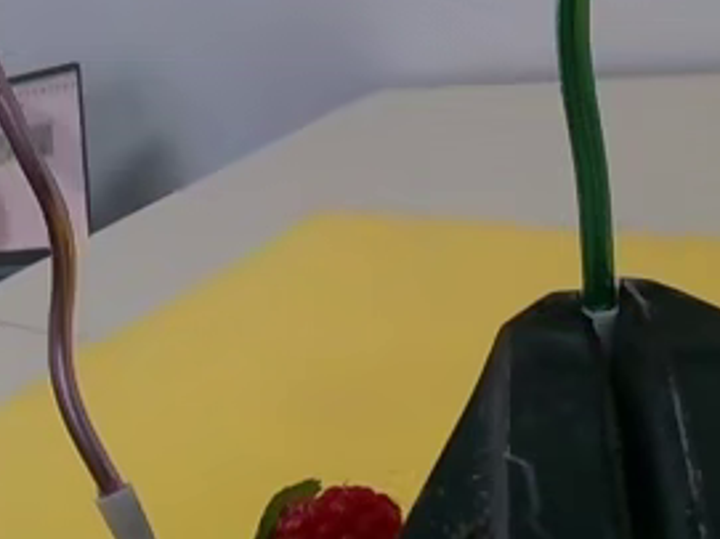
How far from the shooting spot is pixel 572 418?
0.234ft

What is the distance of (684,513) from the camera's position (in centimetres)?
6.3

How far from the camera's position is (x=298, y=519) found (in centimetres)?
14.2

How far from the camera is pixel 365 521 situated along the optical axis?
14.0 cm

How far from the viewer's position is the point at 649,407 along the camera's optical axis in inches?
2.88

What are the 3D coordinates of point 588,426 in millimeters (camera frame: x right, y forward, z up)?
(16, 70, -11)

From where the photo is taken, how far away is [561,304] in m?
0.088

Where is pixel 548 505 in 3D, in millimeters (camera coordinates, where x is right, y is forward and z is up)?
(12, 65, -15)

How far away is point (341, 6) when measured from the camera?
88.4cm

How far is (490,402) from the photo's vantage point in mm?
76

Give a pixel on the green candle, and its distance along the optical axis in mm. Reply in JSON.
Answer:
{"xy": [577, 1], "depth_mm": 91}
